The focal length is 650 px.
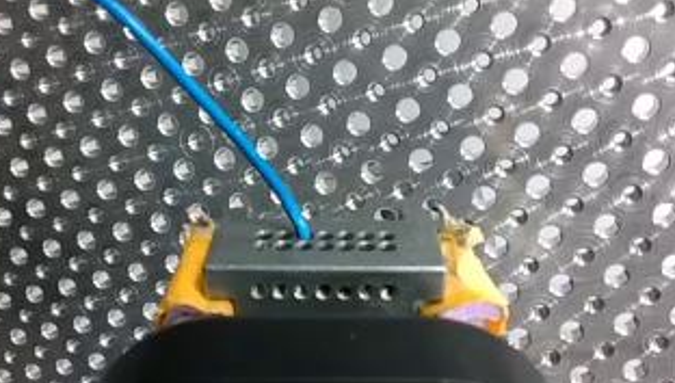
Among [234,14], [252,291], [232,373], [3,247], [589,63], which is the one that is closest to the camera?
[232,373]

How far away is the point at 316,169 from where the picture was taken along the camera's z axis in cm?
26.4

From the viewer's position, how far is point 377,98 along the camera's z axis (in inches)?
9.92

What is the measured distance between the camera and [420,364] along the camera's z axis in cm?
8.0

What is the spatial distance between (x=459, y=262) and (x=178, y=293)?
0.053 m

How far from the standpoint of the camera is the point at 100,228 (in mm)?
296

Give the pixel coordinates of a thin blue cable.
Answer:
[180,74]

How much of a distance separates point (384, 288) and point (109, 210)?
0.207 m

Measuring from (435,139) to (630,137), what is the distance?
2.68 inches

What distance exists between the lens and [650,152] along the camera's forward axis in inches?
9.20

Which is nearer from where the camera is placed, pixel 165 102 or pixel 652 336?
pixel 652 336

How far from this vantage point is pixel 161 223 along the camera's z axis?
0.290 metres

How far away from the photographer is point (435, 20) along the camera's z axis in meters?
0.239

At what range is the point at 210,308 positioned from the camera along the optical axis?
117mm

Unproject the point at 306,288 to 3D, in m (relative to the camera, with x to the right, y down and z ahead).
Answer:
(-0.006, 0.018, 0.117)

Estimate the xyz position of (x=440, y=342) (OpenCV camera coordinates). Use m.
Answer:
(0.013, 0.020, 0.083)

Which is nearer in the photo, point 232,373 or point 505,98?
point 232,373

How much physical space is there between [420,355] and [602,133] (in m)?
0.181
